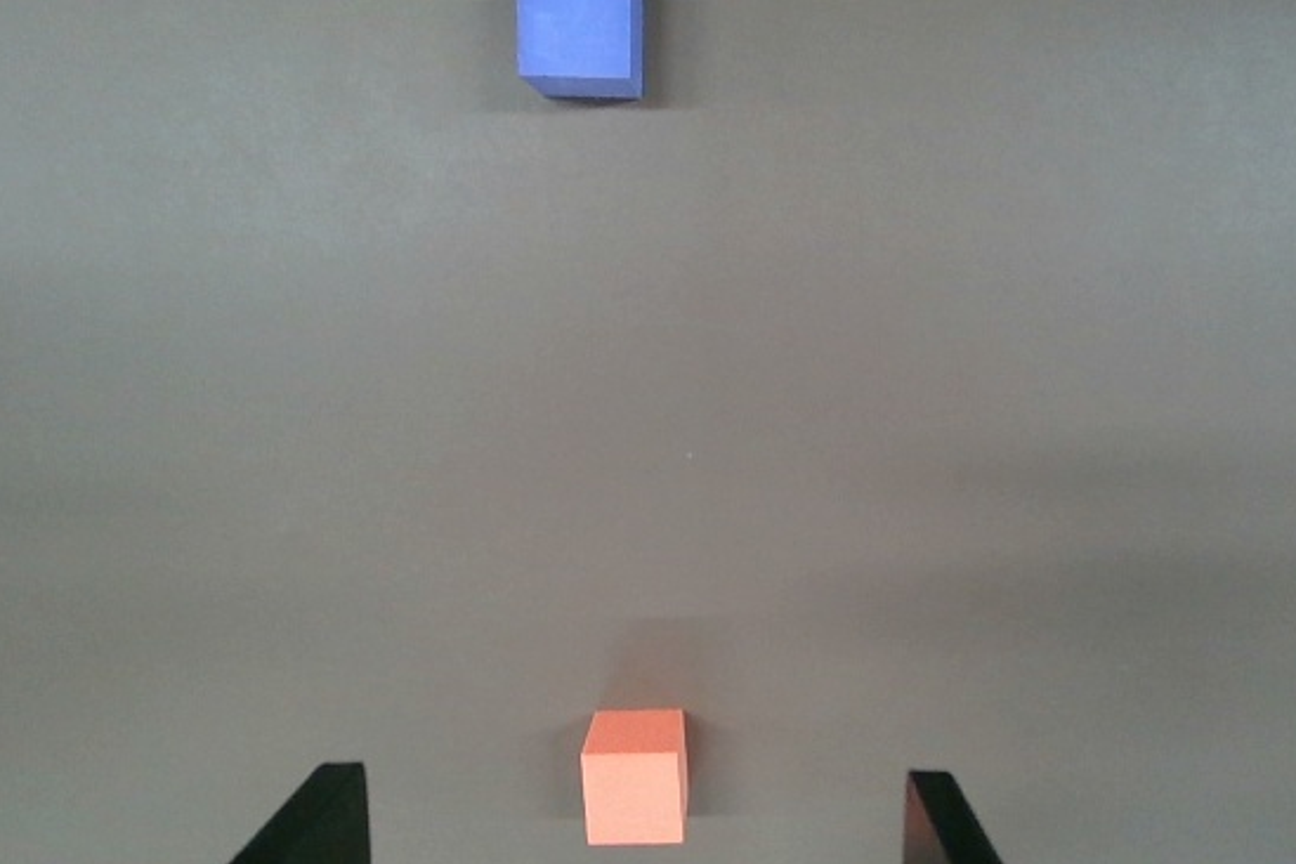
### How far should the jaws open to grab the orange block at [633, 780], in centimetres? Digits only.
6.6

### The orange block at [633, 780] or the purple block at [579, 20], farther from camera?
orange block

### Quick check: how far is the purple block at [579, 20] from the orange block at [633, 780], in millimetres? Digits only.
434

